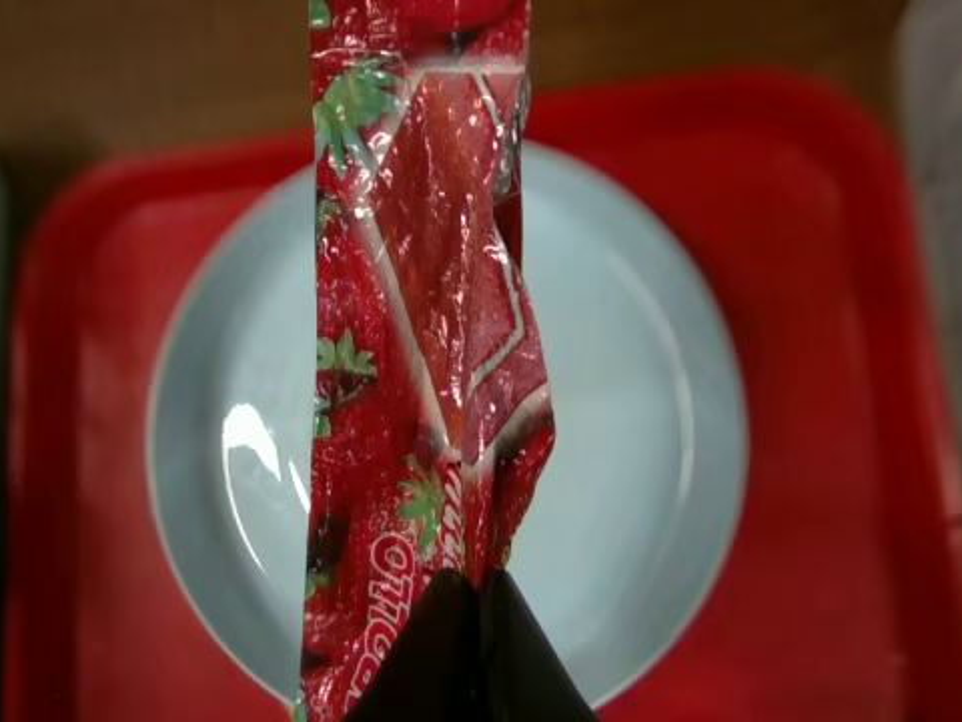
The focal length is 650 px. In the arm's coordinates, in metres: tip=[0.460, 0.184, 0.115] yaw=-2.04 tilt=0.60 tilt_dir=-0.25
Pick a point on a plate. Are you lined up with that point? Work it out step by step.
Plate: pixel (622, 544)
Going straight down, the gripper lands at: (522, 526)
Offset right in the image ≈ 0.030 m
Offset up in the image ≈ -0.004 m
Image right, in the arm's axes = (cos(yaw), sin(yaw)) = (cos(-2.04), sin(-2.04)) = (-0.452, -0.892)
Image up, in the arm's axes = (-sin(yaw), cos(yaw)) = (0.892, -0.452)
Move = offset right * image right + offset up * image up = 0.030 * (-0.452, -0.892) + (-0.004) * (0.892, -0.452) = (-0.017, -0.025) m
Target = tip + move = (0.460, 0.184) + (-0.017, -0.025) = (0.443, 0.159) m
Length of the move = sqrt((-0.017)^2 + (-0.025)^2) = 0.030 m
Lined up (within 0.02 m)? 0.030 >= 0.02, so no
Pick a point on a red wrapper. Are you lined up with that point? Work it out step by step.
Red wrapper: pixel (433, 414)
Going straight down, the gripper lands at: (522, 526)
Offset right in the image ≈ -0.006 m
Offset up in the image ≈ 0.027 m
Image right, in the arm's axes = (cos(yaw), sin(yaw)) = (cos(-2.04), sin(-2.04)) = (-0.452, -0.892)
Image up, in the arm's axes = (-sin(yaw), cos(yaw)) = (0.892, -0.452)
Move = offset right * image right + offset up * image up = -0.006 * (-0.452, -0.892) + 0.027 * (0.892, -0.452) = (0.027, -0.007) m
Target = tip + move = (0.460, 0.184) + (0.027, -0.007) = (0.487, 0.177) m
Length of the move = sqrt(0.027^2 + (-0.007)^2) = 0.028 m
Lined up (within 0.02 m)? 0.028 >= 0.02, so no
